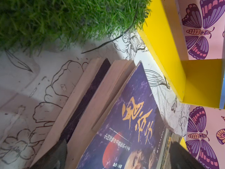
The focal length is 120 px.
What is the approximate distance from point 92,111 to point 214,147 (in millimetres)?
828

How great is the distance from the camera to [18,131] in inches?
3.93

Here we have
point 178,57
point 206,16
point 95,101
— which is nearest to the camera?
point 95,101

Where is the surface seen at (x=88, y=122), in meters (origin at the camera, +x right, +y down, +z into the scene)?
(-0.021, 0.032, 0.112)

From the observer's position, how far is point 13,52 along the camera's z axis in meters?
0.093

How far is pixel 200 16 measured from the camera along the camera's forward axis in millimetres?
463

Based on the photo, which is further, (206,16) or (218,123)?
(218,123)

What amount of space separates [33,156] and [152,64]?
0.257 metres

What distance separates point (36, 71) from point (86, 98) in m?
0.049

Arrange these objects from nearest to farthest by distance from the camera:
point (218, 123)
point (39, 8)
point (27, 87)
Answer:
point (39, 8)
point (27, 87)
point (218, 123)

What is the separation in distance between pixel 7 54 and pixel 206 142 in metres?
0.898

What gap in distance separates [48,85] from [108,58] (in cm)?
8.5

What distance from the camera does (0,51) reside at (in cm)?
8.8

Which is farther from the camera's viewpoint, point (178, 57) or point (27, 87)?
point (178, 57)

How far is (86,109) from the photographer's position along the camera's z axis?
12.2 cm

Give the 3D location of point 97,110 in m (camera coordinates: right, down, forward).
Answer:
(-0.014, 0.022, 0.115)

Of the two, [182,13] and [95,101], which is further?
[182,13]

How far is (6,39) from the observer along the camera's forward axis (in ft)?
0.239

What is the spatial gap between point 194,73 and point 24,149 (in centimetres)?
61.7

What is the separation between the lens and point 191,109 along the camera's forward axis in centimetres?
77.0

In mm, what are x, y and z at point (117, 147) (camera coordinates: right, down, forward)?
(6, 68, 142)

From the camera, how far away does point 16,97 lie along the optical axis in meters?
0.097

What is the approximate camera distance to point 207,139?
2.188ft
